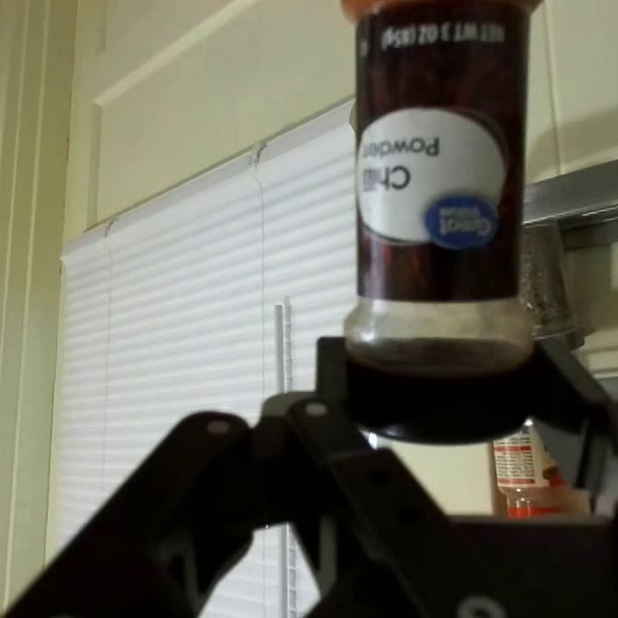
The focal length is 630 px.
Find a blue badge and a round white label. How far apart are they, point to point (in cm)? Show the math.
Blue badge: at (459, 217), depth ≈ 13.8 cm
Round white label: at (429, 161), depth ≈ 13.8 cm
Difference across the image ≈ 1.4 cm
Depth difference = 13.8 - 13.8 = 0.0 cm
Total distance = √(difference across the image² + depth difference²) = √(1.4² + 0.0²) = 1.4 cm
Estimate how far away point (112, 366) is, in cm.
105.4
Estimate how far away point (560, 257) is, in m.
0.435
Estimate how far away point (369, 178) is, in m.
0.146
